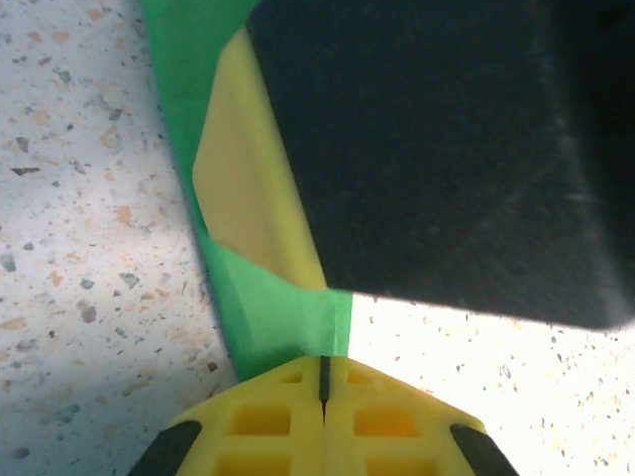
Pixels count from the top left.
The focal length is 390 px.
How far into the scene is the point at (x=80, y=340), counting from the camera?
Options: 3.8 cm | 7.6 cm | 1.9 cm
7.6 cm
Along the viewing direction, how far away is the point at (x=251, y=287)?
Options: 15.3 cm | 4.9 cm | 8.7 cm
8.7 cm
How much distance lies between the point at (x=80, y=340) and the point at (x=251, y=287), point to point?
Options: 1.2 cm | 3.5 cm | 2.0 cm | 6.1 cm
3.5 cm
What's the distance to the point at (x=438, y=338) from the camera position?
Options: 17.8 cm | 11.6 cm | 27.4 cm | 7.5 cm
11.6 cm
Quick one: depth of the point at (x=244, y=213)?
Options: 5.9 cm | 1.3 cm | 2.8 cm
5.9 cm
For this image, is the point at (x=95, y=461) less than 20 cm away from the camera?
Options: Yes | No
Yes
